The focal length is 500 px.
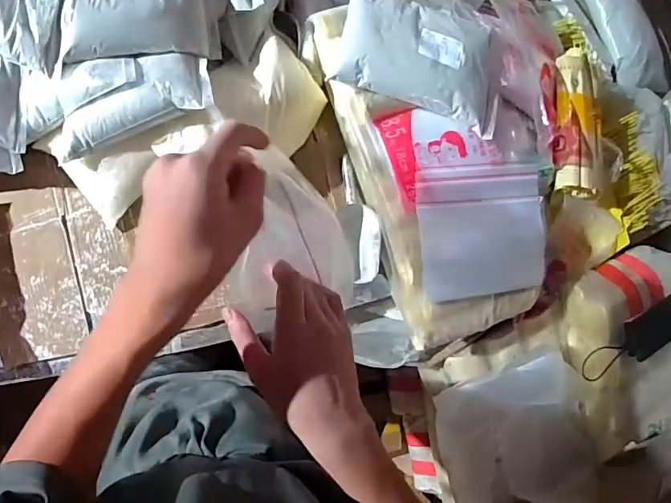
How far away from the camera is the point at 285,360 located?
1.181 ft

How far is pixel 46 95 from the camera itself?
2.096 feet

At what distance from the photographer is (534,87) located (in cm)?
73.5

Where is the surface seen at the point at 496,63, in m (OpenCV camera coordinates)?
(0.279, -0.284, 0.733)

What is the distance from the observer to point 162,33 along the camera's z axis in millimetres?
642

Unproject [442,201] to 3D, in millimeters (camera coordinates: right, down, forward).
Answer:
(169, -73, 749)

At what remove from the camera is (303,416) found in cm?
35.6

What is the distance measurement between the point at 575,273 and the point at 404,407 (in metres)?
0.59

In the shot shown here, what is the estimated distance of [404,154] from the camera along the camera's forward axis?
745mm

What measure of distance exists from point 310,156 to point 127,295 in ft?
1.93

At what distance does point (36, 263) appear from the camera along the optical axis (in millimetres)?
715

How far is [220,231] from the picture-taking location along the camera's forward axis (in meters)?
0.29

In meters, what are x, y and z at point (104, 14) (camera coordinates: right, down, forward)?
(-0.317, -0.352, 0.607)

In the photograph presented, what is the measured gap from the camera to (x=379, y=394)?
1.29m

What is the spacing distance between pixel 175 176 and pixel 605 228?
91.7 centimetres
